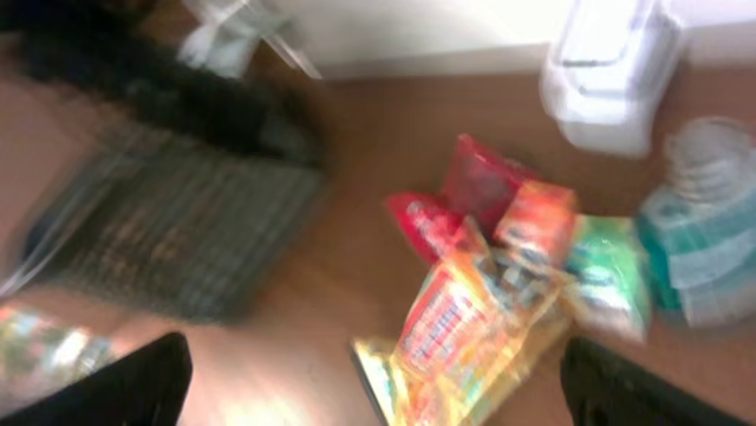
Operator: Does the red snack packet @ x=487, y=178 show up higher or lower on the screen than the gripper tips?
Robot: higher
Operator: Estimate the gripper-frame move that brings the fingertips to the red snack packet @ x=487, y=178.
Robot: 12.5 cm right, then 7.5 cm down, then 34.0 cm forward
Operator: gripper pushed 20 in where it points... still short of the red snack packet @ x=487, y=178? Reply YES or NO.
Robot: NO
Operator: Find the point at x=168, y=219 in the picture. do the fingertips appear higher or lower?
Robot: lower
